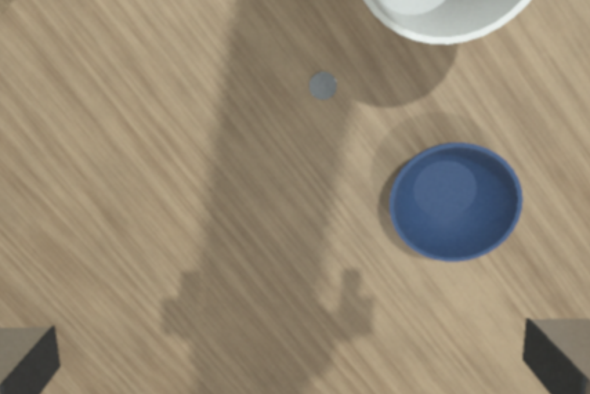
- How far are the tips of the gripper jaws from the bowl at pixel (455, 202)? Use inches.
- roughly 10.5in
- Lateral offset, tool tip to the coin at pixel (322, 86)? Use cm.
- Around 2.8cm right.
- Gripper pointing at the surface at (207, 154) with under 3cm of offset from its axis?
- No.
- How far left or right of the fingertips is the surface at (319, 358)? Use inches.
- Maybe 1.2in right.
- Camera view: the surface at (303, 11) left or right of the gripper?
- Should be right.
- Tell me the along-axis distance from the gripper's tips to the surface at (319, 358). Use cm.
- Looks like 25.7cm.
